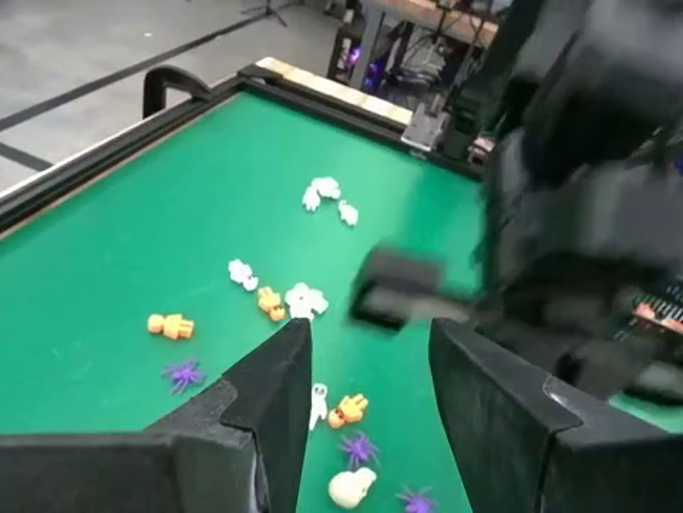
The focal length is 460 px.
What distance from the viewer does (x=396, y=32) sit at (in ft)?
8.80

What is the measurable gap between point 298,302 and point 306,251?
3.21 inches

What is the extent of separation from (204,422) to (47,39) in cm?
299.6

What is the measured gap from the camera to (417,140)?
749 mm

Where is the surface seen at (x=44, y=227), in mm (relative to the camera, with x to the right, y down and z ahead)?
(-278, -27, 420)

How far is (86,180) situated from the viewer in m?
0.48

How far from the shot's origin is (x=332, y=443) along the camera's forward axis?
340mm

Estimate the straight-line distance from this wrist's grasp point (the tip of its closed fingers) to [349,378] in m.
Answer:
0.29

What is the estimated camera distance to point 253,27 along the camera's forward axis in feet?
11.09

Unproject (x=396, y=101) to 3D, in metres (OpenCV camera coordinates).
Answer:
(0.311, -0.885, 2.660)

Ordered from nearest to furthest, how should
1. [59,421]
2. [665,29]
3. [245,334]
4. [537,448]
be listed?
[537,448] < [665,29] < [59,421] < [245,334]

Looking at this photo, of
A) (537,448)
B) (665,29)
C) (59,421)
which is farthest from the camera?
(59,421)

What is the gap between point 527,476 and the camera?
6.5 cm

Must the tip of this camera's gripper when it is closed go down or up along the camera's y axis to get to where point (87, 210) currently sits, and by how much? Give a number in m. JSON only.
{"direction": "up", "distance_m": 0.067}

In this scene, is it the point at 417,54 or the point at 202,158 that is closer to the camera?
the point at 202,158

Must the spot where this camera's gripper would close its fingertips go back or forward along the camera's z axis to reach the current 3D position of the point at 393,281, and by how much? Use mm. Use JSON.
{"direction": "forward", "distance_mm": 107}

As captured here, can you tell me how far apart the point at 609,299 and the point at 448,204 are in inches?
18.65

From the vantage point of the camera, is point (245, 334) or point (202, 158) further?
point (202, 158)

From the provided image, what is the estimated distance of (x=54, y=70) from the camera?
2141 mm

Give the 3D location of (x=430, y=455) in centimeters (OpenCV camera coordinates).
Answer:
(6.8, 15.4, 35.6)

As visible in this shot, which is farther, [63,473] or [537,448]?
[537,448]

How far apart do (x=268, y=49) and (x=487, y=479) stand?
338.1 cm

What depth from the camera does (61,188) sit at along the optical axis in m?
0.45

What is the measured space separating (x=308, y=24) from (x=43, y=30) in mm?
2024

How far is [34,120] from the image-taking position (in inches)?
71.06

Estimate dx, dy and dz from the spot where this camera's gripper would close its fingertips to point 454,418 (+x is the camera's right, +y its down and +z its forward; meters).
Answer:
(0.015, 0.012, -0.019)

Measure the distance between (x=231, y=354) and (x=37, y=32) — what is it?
284.1 cm
